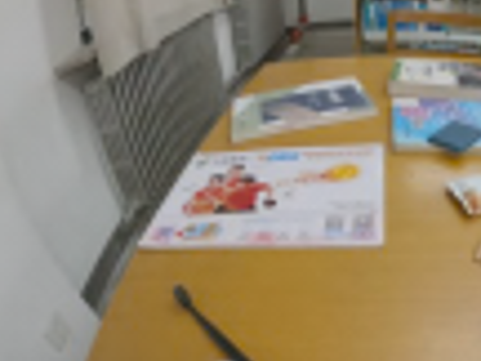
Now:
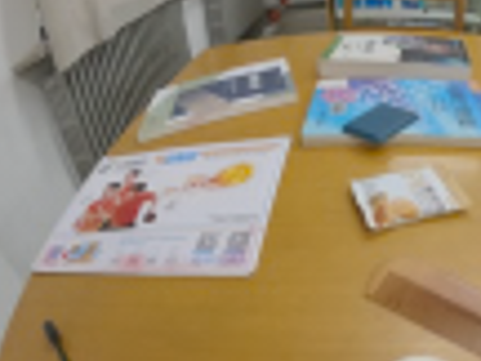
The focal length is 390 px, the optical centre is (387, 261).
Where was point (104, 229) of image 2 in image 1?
[220, 212]
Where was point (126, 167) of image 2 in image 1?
[226, 162]
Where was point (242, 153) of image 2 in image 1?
[344, 155]
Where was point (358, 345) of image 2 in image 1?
[476, 293]
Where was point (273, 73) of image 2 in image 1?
[349, 90]
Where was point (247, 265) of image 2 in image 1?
[376, 238]
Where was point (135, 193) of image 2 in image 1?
[246, 184]
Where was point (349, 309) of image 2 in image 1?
[464, 269]
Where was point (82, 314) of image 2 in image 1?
[215, 280]
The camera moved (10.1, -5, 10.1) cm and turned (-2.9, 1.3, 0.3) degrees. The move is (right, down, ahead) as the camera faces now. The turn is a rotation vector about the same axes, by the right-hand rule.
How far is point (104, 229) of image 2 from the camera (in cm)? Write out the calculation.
In image 1: (220, 212)
Lens distortion: too large to triangulate
Estimated depth: about 36.2 cm
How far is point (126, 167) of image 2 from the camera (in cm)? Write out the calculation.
In image 1: (226, 162)
Lens distortion: too large to triangulate
Estimated depth: about 44.4 cm
